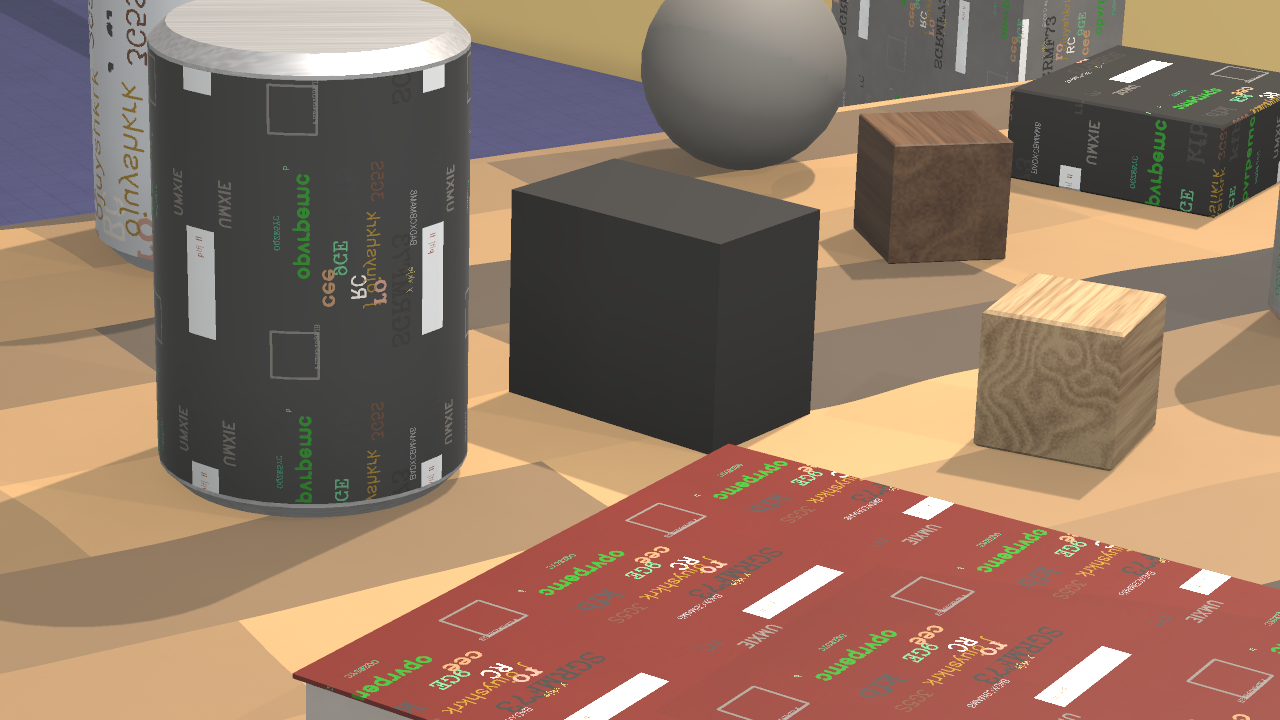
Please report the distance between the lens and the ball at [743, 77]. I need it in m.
In camera coordinates, the ball at [743, 77] has a depth of 0.949 m.
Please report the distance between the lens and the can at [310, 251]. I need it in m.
In camera coordinates, the can at [310, 251] has a depth of 0.675 m.
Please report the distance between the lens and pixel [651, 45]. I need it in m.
In camera coordinates, pixel [651, 45] has a depth of 0.969 m.
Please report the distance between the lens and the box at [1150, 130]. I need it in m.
In camera coordinates, the box at [1150, 130] has a depth of 0.955 m.
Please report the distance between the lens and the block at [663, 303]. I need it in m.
In camera coordinates, the block at [663, 303] has a depth of 0.743 m.
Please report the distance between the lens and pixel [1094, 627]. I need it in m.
In camera coordinates, pixel [1094, 627] has a depth of 0.597 m.
